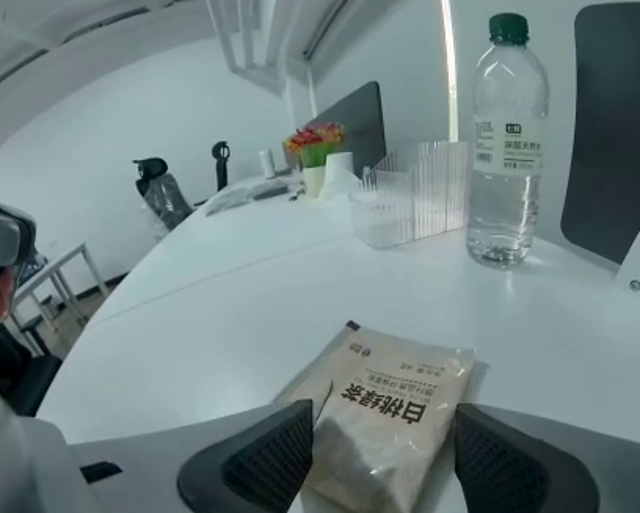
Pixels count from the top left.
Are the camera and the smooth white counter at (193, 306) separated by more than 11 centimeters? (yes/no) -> Yes.
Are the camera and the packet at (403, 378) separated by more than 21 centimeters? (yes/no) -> No.
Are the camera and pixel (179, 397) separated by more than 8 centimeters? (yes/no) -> Yes.
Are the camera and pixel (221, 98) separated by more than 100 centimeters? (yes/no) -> Yes.
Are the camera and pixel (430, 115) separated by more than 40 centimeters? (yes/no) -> Yes.
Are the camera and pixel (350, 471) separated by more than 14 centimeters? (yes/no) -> No.
